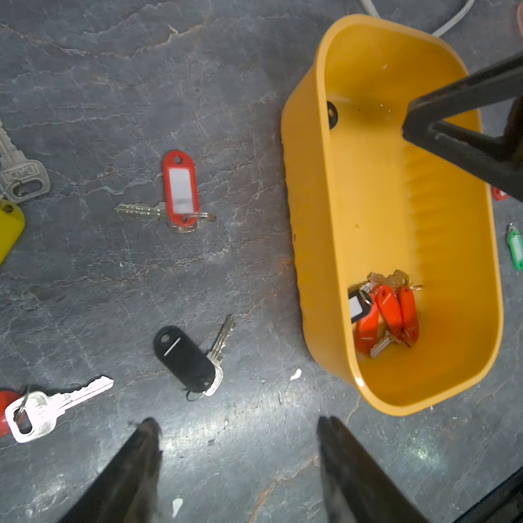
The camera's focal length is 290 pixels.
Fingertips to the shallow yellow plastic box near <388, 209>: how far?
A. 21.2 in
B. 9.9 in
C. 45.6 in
B
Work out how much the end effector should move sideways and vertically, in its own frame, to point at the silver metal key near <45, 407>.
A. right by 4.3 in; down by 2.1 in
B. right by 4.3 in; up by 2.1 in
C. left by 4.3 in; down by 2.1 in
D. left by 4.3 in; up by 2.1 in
C
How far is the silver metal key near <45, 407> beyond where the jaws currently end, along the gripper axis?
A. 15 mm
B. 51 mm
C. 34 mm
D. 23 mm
B
